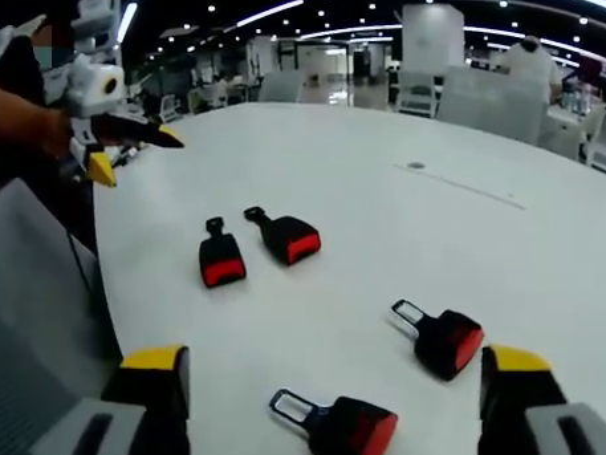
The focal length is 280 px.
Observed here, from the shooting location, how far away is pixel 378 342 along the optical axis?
22.4cm

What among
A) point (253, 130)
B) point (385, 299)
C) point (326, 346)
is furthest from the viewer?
point (253, 130)

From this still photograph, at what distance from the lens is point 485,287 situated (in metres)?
0.258

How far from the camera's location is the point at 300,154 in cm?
67.7

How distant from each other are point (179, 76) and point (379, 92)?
4677 mm

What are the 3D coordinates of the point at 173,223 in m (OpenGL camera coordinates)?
(-0.218, 0.007, -0.434)

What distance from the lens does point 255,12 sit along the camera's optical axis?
16.588 ft

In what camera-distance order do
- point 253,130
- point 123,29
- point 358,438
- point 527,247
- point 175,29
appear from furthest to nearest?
1. point 175,29
2. point 123,29
3. point 253,130
4. point 527,247
5. point 358,438

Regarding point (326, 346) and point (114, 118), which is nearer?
point (326, 346)

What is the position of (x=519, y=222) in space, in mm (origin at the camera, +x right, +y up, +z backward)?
(349, 9, -357)

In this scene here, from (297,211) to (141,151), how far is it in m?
0.858

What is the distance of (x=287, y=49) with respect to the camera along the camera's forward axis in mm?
5745

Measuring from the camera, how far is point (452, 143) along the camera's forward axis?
0.721m

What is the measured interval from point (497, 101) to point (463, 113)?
0.166 meters

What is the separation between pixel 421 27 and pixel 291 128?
4.892 m

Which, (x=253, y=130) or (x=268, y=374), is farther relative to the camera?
(x=253, y=130)

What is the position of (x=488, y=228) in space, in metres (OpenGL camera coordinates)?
(0.274, -0.002, -0.350)

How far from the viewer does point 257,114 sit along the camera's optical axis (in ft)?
4.247

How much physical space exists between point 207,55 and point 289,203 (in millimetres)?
7036

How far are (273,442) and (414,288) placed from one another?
0.203 m

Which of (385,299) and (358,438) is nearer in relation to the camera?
(358,438)

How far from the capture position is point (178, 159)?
75.6 cm

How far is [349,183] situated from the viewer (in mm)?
506
